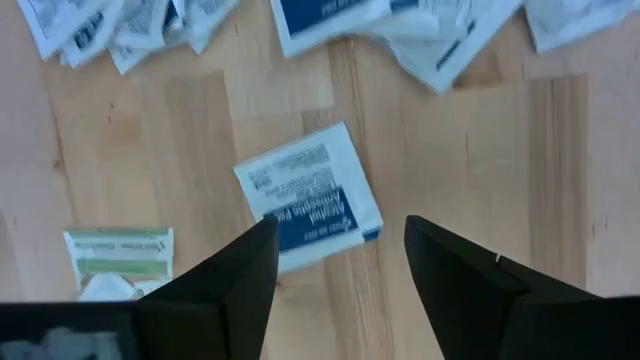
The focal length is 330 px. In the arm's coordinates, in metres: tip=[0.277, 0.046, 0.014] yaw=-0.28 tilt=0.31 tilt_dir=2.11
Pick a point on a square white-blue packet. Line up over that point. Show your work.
Square white-blue packet: at (311, 195)
Going straight down, the gripper lands at: (356, 215)
Offset right in the image ≈ -0.019 m
Offset up in the image ≈ 0.008 m
Image right, in the arm's axes = (cos(yaw), sin(yaw)) = (cos(-0.28), sin(-0.28)) = (0.961, -0.276)
Image up, in the arm's axes = (-sin(yaw), cos(yaw)) = (0.276, 0.961)
Move = offset right × image right + offset up × image up = -0.019 × (0.961, -0.276) + 0.008 × (0.276, 0.961) = (-0.016, 0.013) m
New position = tip + move = (0.277, 0.046) + (-0.016, 0.013) = (0.261, 0.059) m
Distance to move = √((-0.016)² + 0.013²) = 0.021 m
Lined up before moving (within 0.02 m)? 0.021 ≥ 0.02, so no
